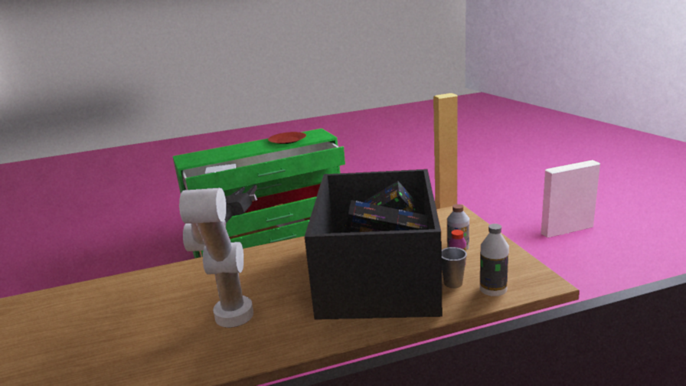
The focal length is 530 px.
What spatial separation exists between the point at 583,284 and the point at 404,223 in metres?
1.50

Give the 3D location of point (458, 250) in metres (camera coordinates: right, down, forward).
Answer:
(0.294, 0.147, 1.332)

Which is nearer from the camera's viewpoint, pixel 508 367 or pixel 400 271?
pixel 508 367

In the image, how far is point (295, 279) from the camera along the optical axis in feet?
4.67

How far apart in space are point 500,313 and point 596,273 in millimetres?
1489

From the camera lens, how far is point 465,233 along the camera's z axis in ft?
4.82

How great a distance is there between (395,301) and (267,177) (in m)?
1.53

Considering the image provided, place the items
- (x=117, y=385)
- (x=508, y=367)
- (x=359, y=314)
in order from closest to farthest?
(x=508, y=367), (x=117, y=385), (x=359, y=314)

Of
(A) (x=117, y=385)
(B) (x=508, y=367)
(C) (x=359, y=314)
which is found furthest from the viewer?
(C) (x=359, y=314)

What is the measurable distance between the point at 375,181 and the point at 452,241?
0.923 ft

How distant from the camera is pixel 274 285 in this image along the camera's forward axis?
55.24 inches

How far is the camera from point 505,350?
743mm

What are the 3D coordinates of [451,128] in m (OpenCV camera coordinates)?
(0.505, -0.302, 2.449)

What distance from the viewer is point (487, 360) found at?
73.9cm

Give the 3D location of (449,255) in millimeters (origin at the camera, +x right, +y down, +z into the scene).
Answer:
(273, 159, 1343)

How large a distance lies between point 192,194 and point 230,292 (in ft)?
0.91

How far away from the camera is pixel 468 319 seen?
120.1 centimetres

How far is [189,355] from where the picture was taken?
3.802 ft

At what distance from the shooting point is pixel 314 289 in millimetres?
1214

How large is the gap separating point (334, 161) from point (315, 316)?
1557mm

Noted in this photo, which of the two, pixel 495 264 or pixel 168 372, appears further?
pixel 495 264

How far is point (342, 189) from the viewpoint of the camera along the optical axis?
153.3 centimetres

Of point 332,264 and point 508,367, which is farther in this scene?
point 332,264
